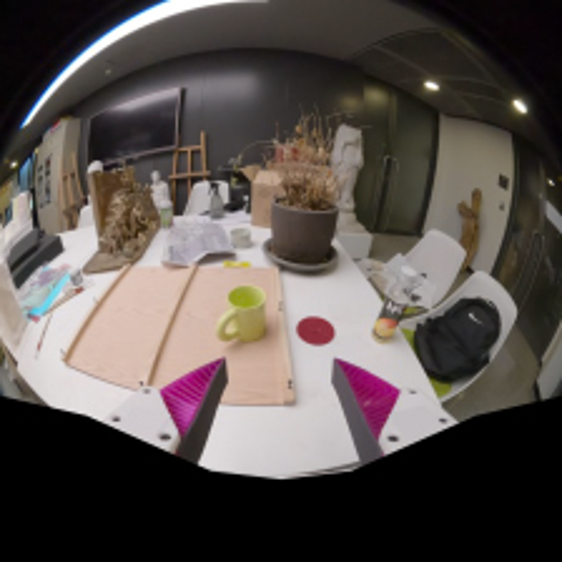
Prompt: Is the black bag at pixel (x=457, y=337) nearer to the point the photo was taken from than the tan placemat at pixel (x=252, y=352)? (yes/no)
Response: no

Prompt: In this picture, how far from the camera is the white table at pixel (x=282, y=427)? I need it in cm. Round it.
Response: 30

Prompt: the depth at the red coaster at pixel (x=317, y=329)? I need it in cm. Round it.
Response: 49

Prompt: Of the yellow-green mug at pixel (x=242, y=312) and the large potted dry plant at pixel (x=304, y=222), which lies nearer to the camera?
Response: yellow-green mug

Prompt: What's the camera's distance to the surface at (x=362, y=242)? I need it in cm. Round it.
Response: 230

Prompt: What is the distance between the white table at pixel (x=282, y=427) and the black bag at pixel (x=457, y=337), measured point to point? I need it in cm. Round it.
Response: 78

